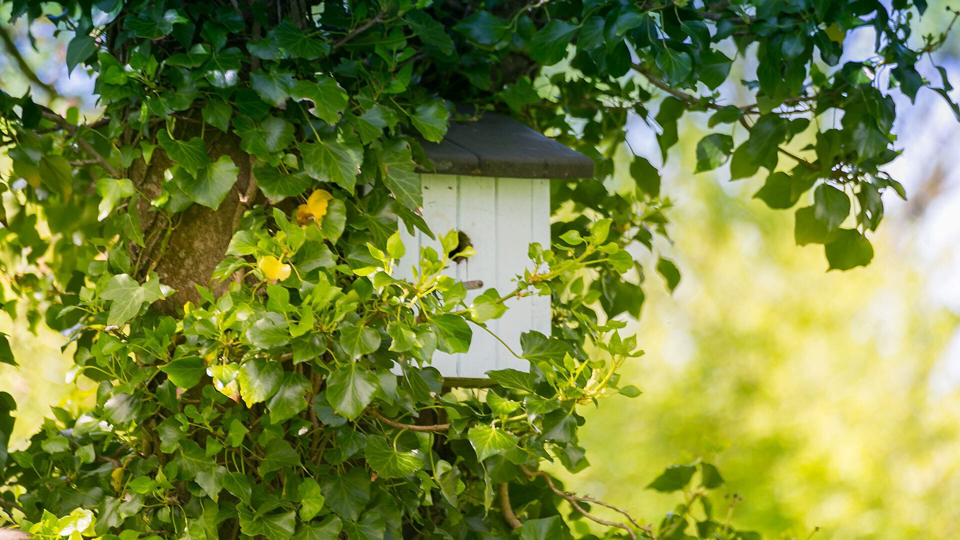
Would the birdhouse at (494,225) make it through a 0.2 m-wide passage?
yes
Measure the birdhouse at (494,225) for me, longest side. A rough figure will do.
0.3 m
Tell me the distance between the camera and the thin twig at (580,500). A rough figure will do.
1.3 m
